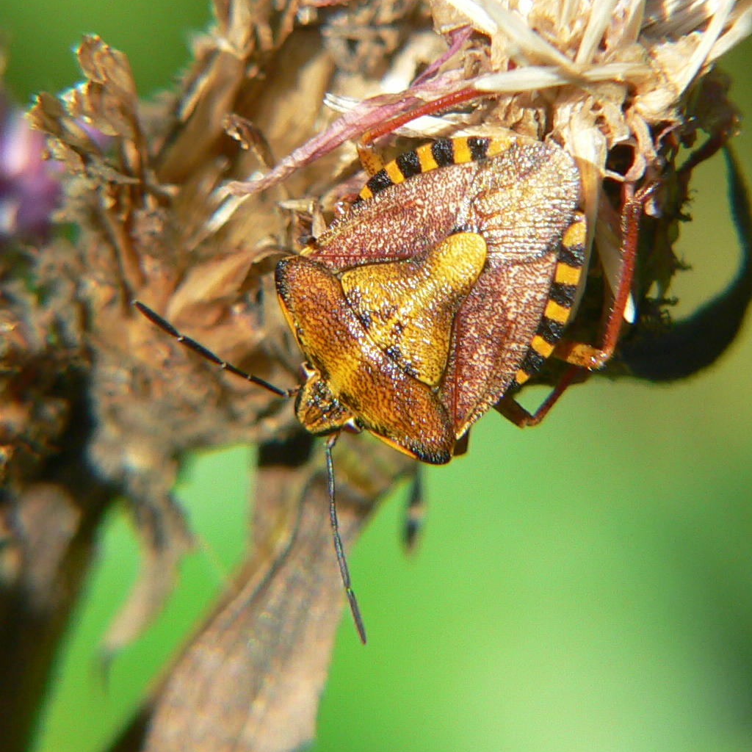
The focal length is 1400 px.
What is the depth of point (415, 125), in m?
0.04
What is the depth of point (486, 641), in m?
0.06
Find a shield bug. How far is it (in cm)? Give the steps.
Pixel: (432, 294)
Edge pixels: (312, 430), (560, 152)
Apparent size = √((560 - 312)² + (430 - 152)²) = 373 px
True size ≈ 1.2 cm
Distance from the camera = focal length × true size / apparent size = 1400 × 1.2 / 373 = 4.5 cm
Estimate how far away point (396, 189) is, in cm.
4.4
